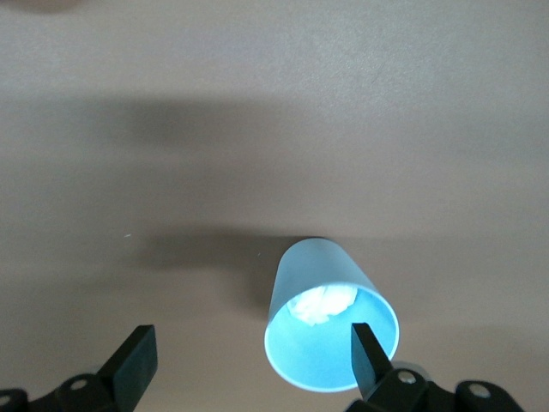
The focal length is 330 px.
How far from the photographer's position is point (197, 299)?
274 millimetres

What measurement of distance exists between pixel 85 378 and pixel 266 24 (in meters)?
0.20

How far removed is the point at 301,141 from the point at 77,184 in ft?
0.54

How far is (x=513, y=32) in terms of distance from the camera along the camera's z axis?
0.21 metres

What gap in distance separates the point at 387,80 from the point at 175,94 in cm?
14.0

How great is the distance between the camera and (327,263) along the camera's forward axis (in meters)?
0.21

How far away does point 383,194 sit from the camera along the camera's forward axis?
0.24 metres

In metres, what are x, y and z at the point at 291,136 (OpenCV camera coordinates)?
(0.010, -0.049, 0.229)

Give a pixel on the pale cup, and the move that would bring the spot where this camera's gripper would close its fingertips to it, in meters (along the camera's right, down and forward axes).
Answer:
(330,330), offset (0.049, 0.028, 0.070)

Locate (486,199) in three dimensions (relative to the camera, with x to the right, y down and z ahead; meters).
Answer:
(0.157, -0.006, 0.246)

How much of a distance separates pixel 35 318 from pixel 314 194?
25.7 centimetres

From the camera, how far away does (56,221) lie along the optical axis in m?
0.25

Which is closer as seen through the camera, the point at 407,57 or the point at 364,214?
the point at 407,57

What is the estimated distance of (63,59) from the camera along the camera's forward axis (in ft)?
0.69

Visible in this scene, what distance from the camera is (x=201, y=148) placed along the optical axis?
0.23 m

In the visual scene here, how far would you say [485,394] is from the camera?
3.64 inches

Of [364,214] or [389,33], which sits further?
[364,214]
